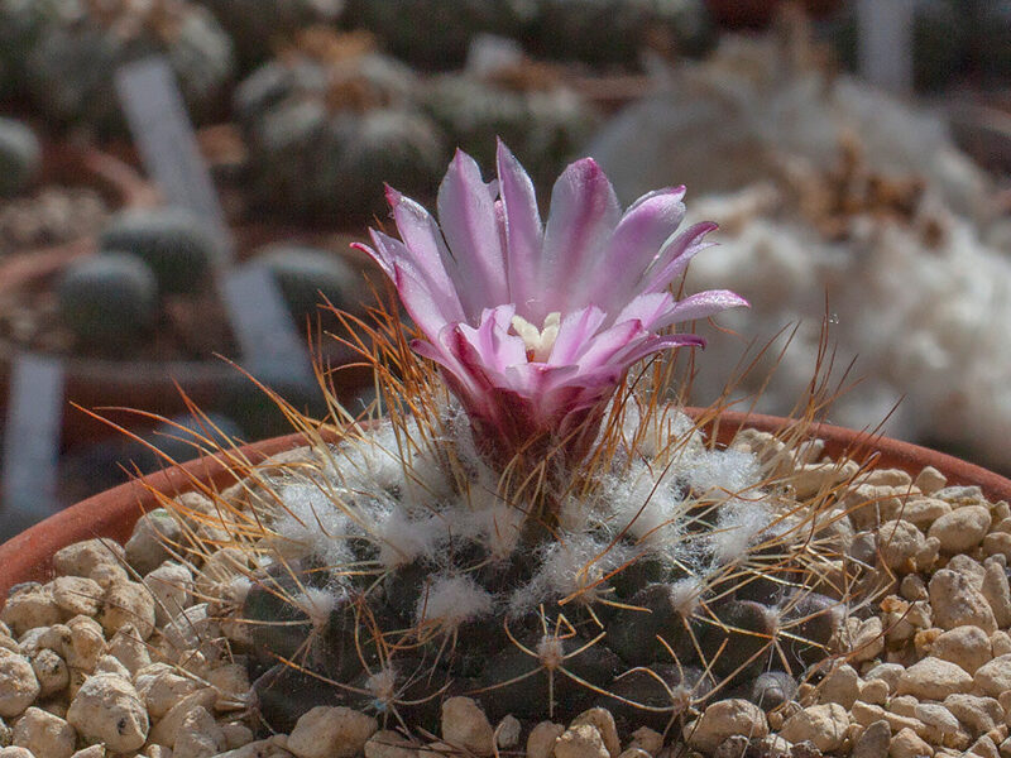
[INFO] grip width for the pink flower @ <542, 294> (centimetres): 3
